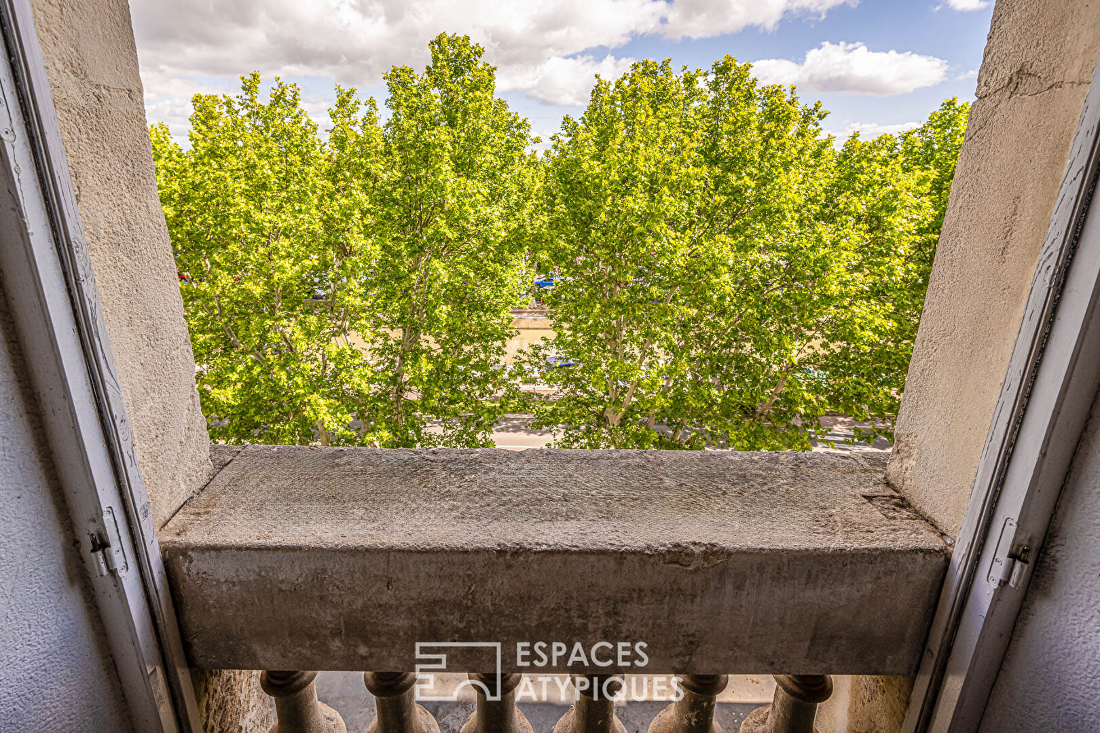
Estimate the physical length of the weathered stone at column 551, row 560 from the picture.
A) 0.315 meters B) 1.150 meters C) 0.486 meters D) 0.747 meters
B
